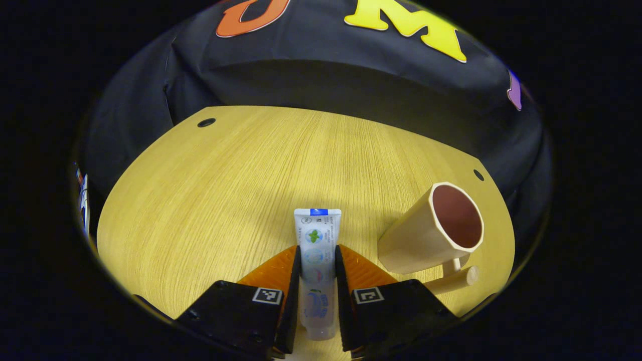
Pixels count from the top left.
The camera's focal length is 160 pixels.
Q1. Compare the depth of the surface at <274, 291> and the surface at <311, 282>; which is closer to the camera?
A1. surface at <274, 291>

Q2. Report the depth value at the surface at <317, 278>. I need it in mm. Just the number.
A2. 117

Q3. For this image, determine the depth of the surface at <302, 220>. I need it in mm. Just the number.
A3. 128

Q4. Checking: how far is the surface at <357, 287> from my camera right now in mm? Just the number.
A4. 76

